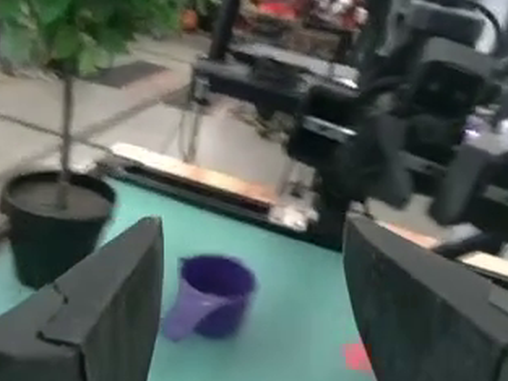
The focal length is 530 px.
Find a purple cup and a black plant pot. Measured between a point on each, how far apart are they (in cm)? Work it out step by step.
Purple cup: pixel (219, 281), depth ~ 57.8 cm
Black plant pot: pixel (52, 234), depth ~ 51.1 cm
Difference in the image plane ~ 17.6 cm
Depth difference = 57.8 - 51.1 = 6.7 cm
Total distance = sqrt(difference in the image plane**2 + depth difference**2) = sqrt(17.6**2 + 6.7**2) = 18.8 cm
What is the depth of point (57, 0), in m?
0.398
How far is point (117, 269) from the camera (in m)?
0.079
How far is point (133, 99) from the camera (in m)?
4.538
